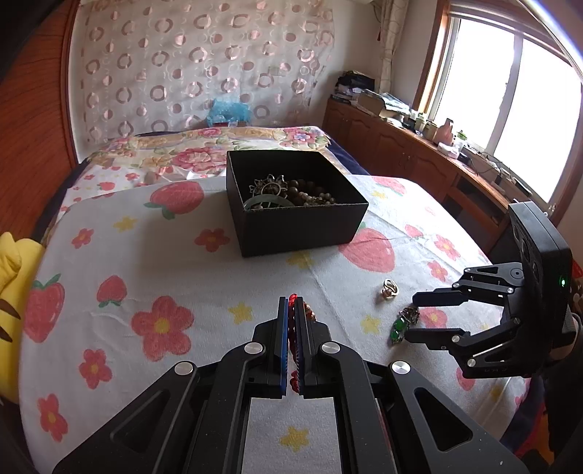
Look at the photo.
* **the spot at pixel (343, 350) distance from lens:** 0.077 m.
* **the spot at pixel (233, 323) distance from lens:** 0.163 m.
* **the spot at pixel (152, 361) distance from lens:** 0.126 m.
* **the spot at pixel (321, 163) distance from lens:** 0.282 m.
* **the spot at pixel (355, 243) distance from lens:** 0.255 m.
